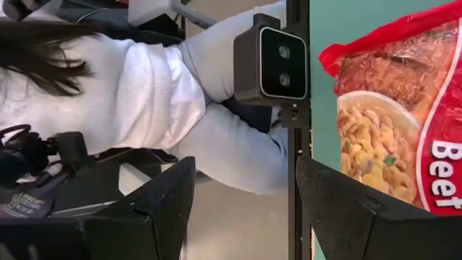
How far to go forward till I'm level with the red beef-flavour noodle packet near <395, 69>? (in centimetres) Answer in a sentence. Measured along the approach axis, the fingertips are short of the red beef-flavour noodle packet near <395, 69> by 0.9 centimetres.
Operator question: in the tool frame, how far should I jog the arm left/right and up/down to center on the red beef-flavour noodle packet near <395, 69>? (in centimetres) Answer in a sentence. The alignment correction needed for the red beef-flavour noodle packet near <395, 69> in the tool frame is 6.1 centimetres right and 4.5 centimetres up.
